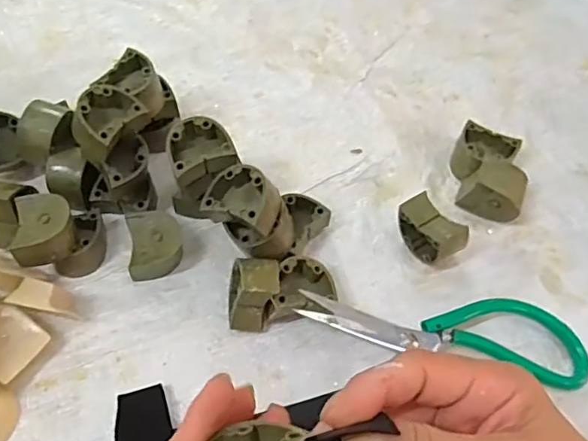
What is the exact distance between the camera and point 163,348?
0.383m

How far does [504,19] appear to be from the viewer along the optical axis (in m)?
0.577

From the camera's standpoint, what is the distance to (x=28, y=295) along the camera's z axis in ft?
1.175

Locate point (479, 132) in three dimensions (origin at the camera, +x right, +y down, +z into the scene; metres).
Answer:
(0.147, -0.070, 0.476)

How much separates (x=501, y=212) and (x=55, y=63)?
1.310 ft

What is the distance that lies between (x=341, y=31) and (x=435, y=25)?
9.0 cm

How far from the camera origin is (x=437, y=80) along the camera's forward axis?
53.0 centimetres

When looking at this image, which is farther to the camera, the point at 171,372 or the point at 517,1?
the point at 517,1

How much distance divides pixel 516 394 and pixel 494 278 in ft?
0.718

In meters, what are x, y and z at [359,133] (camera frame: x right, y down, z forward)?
(0.054, -0.072, 0.487)

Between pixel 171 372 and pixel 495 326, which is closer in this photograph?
pixel 171 372

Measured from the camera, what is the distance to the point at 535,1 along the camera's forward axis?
1.952 feet

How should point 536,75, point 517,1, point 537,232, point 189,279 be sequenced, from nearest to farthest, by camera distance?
point 189,279
point 537,232
point 536,75
point 517,1

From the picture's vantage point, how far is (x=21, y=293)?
1.183 feet

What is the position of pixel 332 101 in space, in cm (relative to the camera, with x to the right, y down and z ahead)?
(3.2, -10.3, 50.4)

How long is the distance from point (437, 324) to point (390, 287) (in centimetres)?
4.9

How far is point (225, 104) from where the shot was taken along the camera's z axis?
500mm

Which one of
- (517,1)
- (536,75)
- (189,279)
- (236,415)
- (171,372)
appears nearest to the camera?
(236,415)

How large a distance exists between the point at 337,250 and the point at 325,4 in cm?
27.4

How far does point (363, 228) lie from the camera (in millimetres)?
446

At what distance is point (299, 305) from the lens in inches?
14.91

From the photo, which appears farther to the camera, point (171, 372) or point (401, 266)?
point (401, 266)

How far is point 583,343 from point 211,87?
1.158ft
